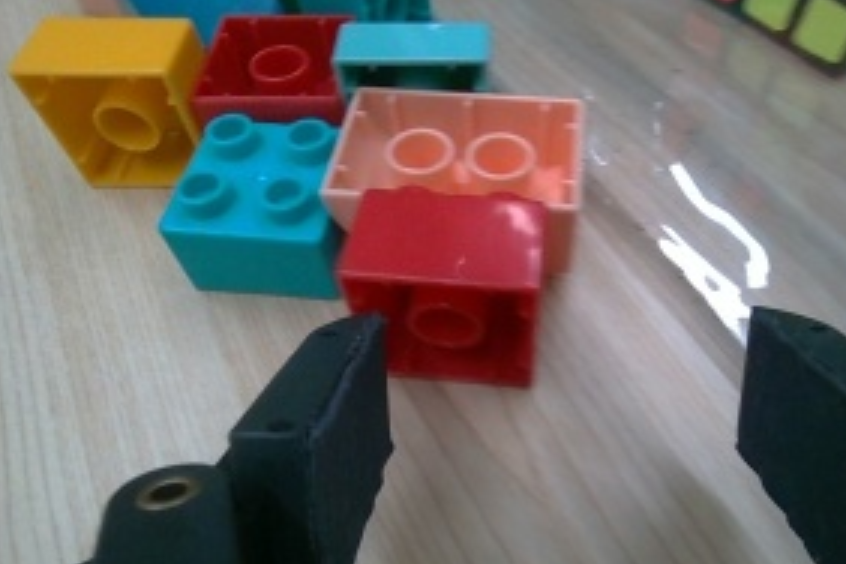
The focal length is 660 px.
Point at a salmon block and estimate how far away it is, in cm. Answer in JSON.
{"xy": [469, 160], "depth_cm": 12.7}
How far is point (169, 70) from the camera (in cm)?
13.1
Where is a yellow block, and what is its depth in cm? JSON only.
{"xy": [115, 94], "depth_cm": 13.7}
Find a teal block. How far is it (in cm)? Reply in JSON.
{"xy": [253, 205], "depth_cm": 12.5}
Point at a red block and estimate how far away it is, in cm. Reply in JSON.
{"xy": [448, 289], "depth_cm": 10.8}
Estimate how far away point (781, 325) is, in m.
0.086
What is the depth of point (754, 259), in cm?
14.3
